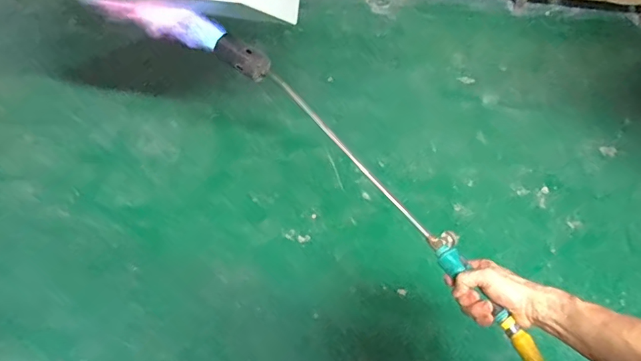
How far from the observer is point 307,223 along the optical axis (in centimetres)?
135.2

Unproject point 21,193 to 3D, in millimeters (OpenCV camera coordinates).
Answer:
(-902, 39, 1445)

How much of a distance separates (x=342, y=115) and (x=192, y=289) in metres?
0.789

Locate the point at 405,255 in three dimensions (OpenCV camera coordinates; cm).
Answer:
(22.0, 19.3, 123.9)

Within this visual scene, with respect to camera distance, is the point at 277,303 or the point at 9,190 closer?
the point at 277,303

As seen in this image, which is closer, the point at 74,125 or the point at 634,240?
the point at 634,240

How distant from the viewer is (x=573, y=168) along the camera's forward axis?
4.572ft

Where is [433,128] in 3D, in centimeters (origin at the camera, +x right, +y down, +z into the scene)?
(36.2, -16.8, 153.2)

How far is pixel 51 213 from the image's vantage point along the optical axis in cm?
139.9

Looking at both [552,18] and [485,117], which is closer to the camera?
[485,117]

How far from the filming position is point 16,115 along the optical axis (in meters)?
1.593

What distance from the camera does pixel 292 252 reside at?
4.265 feet

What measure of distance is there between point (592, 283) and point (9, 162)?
1.735 meters

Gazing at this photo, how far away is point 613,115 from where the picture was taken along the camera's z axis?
5.220 feet

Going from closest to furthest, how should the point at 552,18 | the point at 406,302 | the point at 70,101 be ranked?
the point at 406,302
the point at 70,101
the point at 552,18

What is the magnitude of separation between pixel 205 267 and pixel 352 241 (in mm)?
396

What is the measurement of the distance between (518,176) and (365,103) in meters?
0.565

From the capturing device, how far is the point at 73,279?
50.80 inches

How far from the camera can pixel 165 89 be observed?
1772mm

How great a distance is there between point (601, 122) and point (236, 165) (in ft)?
3.888

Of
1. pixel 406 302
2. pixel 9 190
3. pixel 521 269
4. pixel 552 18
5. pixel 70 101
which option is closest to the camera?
pixel 406 302

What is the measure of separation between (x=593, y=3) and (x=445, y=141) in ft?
2.837

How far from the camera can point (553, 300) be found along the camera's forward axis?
0.574m
